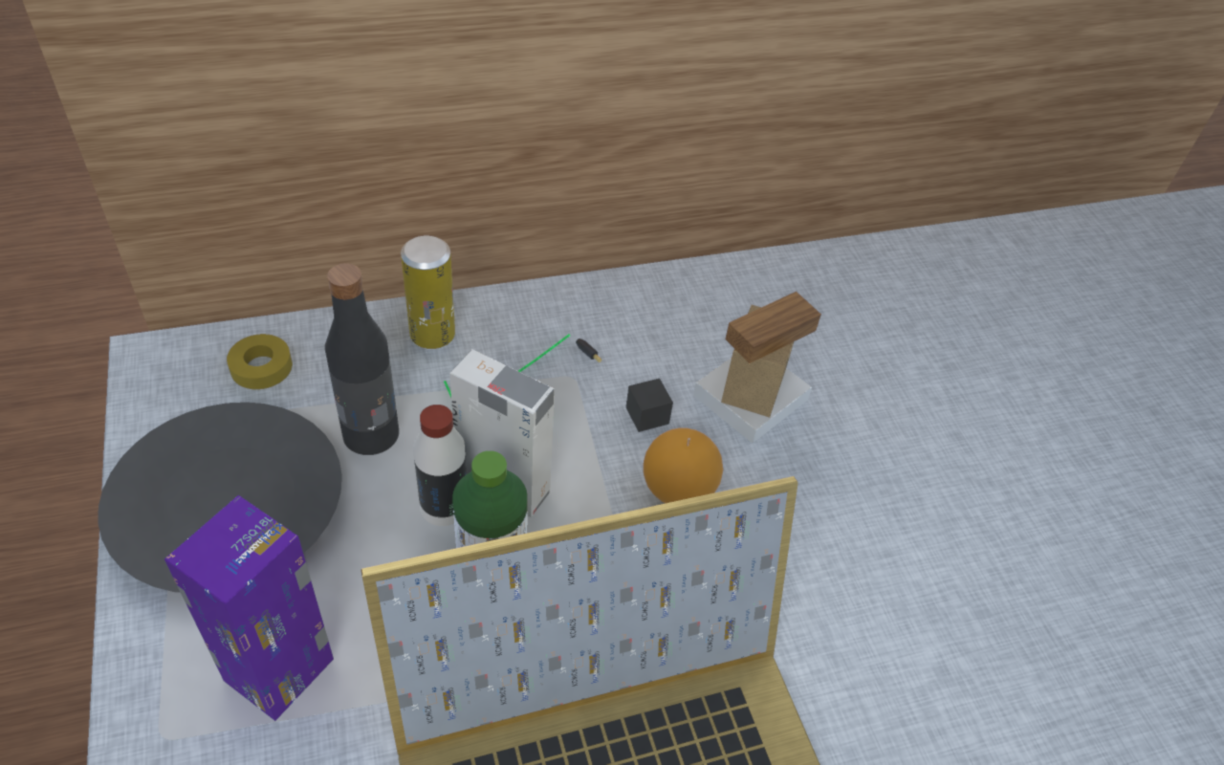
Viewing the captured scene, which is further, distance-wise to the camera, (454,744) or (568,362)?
(568,362)

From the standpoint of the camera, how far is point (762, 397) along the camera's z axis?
1.10m

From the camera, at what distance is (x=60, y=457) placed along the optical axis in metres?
2.06

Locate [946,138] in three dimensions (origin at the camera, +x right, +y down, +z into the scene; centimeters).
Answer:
(52.2, -38.1, 158.0)

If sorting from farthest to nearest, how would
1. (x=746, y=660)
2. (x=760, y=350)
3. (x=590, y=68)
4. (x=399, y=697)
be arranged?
(x=590, y=68) > (x=760, y=350) > (x=746, y=660) > (x=399, y=697)

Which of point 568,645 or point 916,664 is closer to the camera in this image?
point 568,645

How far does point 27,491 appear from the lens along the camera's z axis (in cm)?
199.7

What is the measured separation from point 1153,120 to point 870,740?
1272 millimetres

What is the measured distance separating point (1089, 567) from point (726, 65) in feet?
2.54

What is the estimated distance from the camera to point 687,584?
0.85 meters

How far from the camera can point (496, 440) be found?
3.182 ft

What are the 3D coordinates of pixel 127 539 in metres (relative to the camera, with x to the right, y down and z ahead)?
(-0.463, 0.150, 0.967)

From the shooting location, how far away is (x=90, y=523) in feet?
6.43

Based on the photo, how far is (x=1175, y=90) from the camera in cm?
164.2

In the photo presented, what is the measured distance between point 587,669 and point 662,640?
0.07 m

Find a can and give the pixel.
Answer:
(428, 292)

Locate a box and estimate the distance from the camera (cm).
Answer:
(253,604), 75.6 cm

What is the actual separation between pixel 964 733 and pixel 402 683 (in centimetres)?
50.4

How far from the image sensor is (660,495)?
40.30 inches
